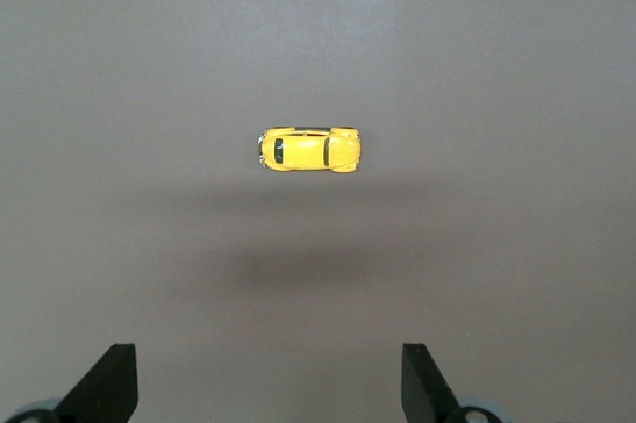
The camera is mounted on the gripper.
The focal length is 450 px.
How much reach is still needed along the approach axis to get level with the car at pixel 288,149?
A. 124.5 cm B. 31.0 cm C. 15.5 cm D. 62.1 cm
B. 31.0 cm

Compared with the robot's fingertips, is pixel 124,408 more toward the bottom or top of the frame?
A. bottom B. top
A. bottom

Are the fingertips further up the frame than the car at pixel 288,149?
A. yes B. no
B. no

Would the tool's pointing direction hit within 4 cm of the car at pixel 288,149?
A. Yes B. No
B. No

